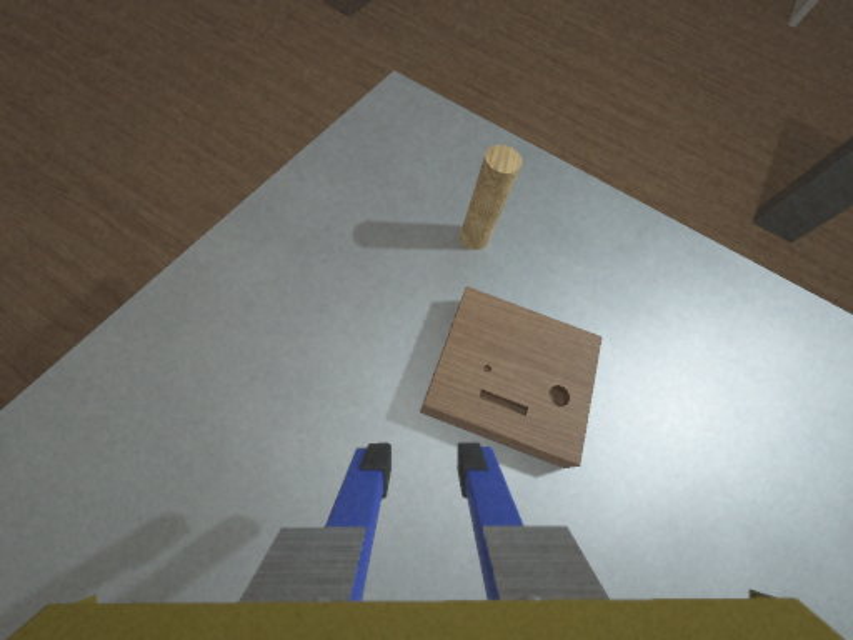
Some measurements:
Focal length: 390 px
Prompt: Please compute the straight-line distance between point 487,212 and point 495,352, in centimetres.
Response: ~10 cm

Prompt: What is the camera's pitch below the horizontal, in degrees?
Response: ~65°

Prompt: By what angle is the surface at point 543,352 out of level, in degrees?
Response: ~0°

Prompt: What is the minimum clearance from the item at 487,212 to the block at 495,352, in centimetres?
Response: ~5 cm

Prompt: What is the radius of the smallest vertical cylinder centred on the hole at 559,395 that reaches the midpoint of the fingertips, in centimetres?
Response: ~11 cm

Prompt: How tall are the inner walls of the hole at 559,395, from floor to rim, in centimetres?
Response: ~1 cm

